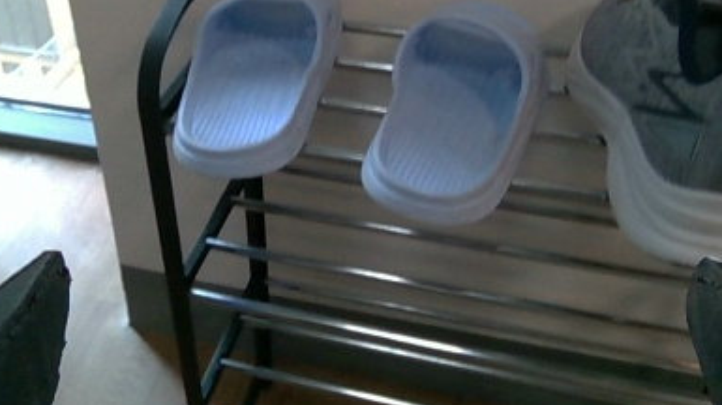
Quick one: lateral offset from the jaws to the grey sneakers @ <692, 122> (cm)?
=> Right: 18.4 cm
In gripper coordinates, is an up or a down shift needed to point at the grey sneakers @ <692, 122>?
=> Down
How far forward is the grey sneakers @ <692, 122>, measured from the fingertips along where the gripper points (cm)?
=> 25.2 cm
